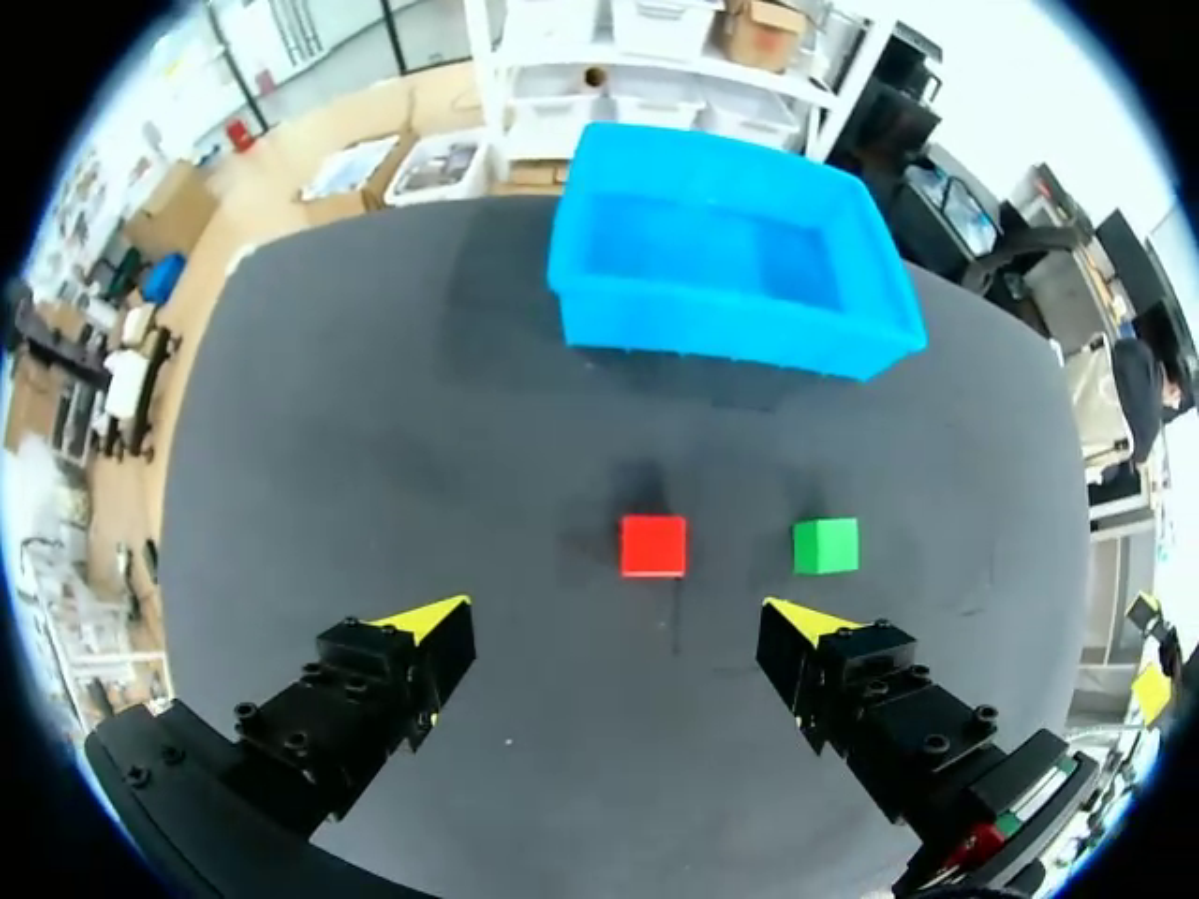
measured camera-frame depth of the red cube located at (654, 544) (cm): 18.8
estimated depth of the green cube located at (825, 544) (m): 0.194
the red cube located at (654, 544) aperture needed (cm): 3.4
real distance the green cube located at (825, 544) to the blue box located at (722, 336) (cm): 13.2
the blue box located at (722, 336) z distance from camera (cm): 21.6
